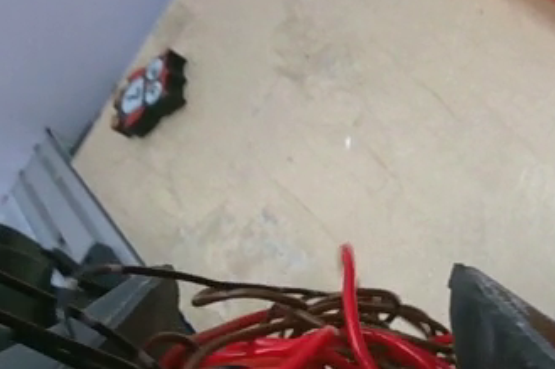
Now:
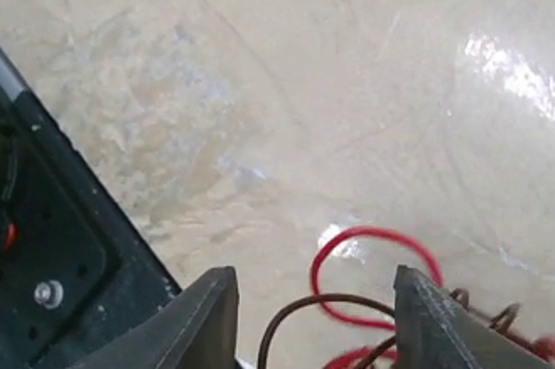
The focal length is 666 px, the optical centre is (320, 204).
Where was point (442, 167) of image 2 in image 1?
hidden
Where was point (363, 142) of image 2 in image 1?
[415, 290]
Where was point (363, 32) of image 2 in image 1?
[408, 199]
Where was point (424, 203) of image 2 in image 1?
hidden
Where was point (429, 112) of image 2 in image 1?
[466, 258]
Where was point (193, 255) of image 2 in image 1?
out of view
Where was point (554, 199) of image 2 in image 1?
out of view
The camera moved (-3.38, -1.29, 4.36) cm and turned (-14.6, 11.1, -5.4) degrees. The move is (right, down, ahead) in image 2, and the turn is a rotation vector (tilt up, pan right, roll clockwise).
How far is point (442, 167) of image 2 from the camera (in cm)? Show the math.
In image 1: hidden, so can't triangulate
Estimated depth ≈ 24.7 cm
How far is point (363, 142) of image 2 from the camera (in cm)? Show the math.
In image 1: (415, 290)
Lens distortion: small
With the camera's turn undone = (415, 290) rotated by (14.6, -11.1, 5.4) degrees = (284, 121)
Disparity in x = 284 − 363 = -79 px
Pixels from centre = 284 − 320 = -36 px
Depth = (focal length × move right − pixels from centre × move ahead) ÷ disparity = (666 × (-3.38) − (-36) × 4.36) ÷ (-79) = (-2251.08 − (-156.96)) ÷ (-79) = -2094.12 ÷ (-79) = 26.5 cm
